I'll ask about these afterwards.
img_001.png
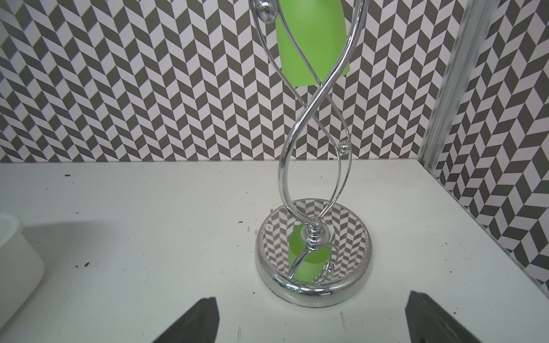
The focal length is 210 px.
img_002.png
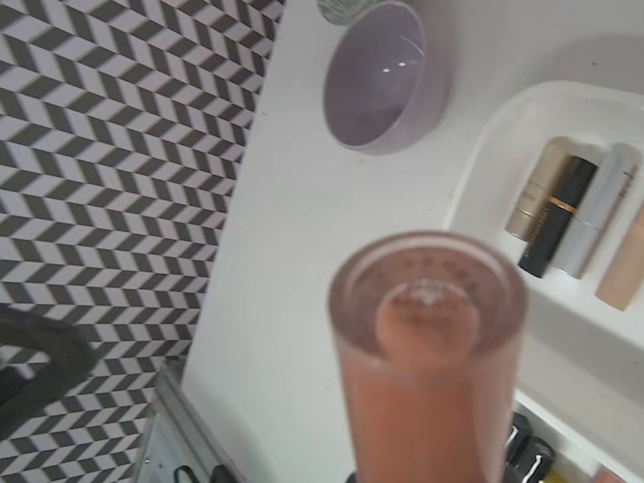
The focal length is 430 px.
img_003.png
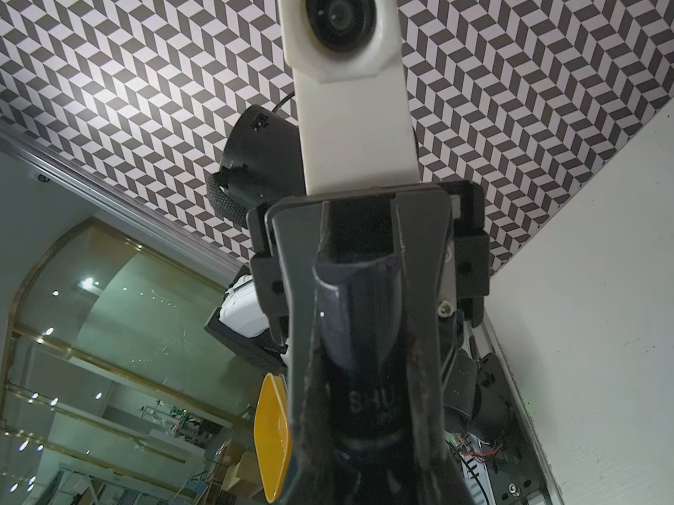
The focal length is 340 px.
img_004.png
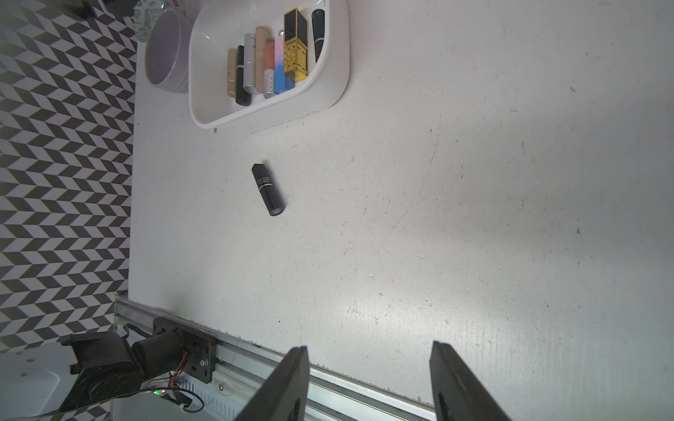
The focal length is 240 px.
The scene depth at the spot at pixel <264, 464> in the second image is 0.477 m.
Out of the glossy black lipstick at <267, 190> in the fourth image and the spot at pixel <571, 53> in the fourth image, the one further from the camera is the glossy black lipstick at <267, 190> in the fourth image.
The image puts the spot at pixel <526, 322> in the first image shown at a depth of 0.173 m.
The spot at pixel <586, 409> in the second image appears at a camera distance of 0.243 m.
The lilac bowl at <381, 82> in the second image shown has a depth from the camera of 0.397 m.
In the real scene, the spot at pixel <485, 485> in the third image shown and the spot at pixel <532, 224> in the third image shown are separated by 0.655 m, point to point.
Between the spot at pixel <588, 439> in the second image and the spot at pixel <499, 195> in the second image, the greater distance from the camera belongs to the spot at pixel <499, 195> in the second image.
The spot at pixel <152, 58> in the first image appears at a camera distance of 0.418 m.
